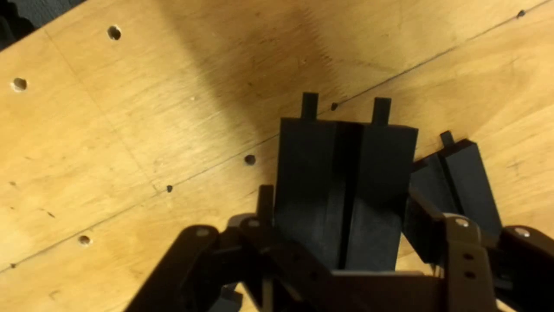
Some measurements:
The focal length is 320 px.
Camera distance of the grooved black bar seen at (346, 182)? 16 cm
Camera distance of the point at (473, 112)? 25 cm
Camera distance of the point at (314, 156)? 15 cm
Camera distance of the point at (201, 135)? 25 cm
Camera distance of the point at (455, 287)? 8 cm
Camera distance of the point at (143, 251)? 28 cm
